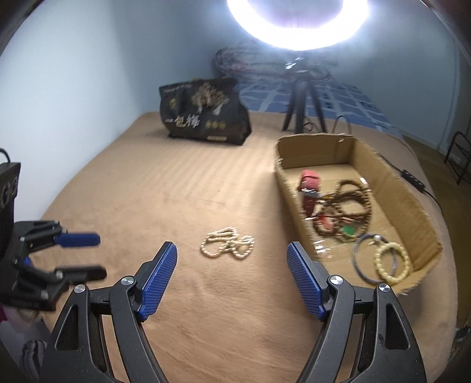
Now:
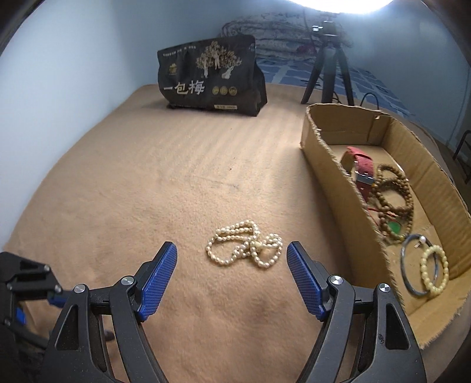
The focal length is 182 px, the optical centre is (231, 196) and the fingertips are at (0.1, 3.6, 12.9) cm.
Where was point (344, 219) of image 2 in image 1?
[297, 224]
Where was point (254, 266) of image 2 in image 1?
[234, 257]
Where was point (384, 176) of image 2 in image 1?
[343, 189]
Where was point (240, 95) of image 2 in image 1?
[228, 129]
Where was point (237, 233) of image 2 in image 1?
[222, 235]
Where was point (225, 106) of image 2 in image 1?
[216, 137]
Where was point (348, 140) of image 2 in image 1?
[314, 162]
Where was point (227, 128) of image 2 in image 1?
[217, 157]
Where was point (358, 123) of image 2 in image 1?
[323, 147]
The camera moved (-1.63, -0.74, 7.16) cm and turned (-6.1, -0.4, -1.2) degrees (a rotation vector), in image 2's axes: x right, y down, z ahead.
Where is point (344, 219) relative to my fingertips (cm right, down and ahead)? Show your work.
In image 1: (297, 224)
Lens distortion: too large to triangulate
Estimated depth ≈ 13.0 cm
Right of the camera ≈ 9.4 cm
Down from the camera ≈ 2.0 cm
From the fingertips = (right, down, depth) - fingertips = (9.4, 2.0, 13.0) - (0.1, 3.6, 12.9) = (9.3, -1.6, 0.1) cm
Between the fingers? no
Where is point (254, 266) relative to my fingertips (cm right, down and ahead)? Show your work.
In image 1: (234, 257)
Lens distortion: small
Corrected for the turn = (234, 257) rotated by (6.1, 0.4, 1.2) degrees = (234, 236)
Shift in y = 236 - 266 = -30 px
Pixels from centre = 236 - 196 = 40 px
Depth = (focal length * move down - pixels from centre * move ahead) / shift = (182 * (-0.74) - 40 * 7.16) / (-30) = (-134.68 - 286.4) / (-30) = -421.08 / (-30) = 14.0 cm
Right of the camera ≈ 1.9 cm
Down from the camera ≈ 5.7 cm
From the fingertips = (right, down, depth) - fingertips = (1.9, 5.7, 14.0) - (0.1, 3.6, 12.9) = (1.8, 2.1, 1.1) cm
Between the fingers? no
